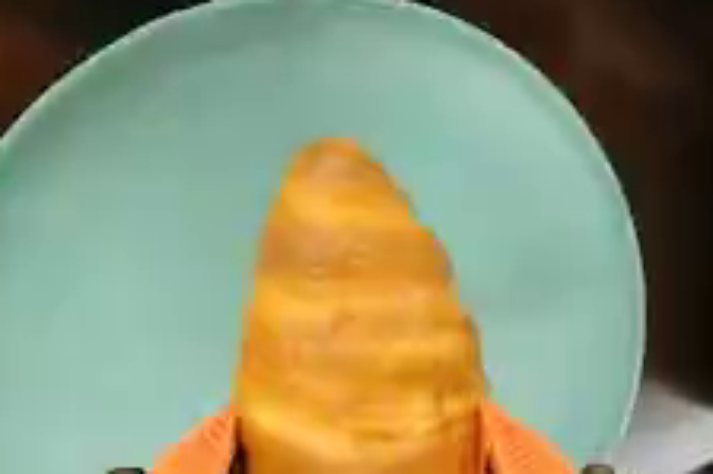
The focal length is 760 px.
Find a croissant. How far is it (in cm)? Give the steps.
Position in the image: (364, 383)
Edges: (237, 400), (479, 400)
Size in pixels = 479 - 237 = 242 px
True size ≈ 5.5 cm
Depth = focal length × true size / size in pixels = 760 × 5.5 / 242 = 17.3 cm
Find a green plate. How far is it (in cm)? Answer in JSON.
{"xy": [93, 256], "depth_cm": 24.2}
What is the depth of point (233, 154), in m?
0.25
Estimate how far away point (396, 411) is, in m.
0.17
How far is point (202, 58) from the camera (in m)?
0.23
